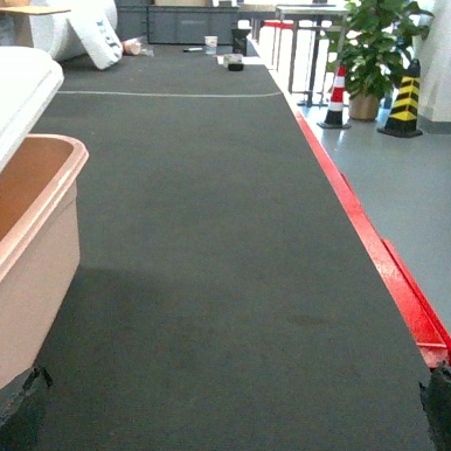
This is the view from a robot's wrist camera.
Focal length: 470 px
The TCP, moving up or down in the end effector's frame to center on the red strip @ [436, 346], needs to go 213 mm down.
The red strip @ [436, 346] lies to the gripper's right.
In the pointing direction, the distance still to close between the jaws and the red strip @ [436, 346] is 280 mm.
